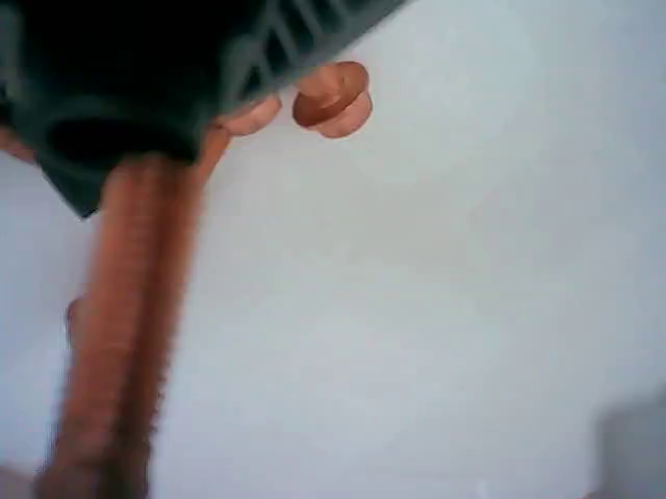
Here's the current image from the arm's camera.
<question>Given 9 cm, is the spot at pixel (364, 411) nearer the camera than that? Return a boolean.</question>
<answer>false</answer>
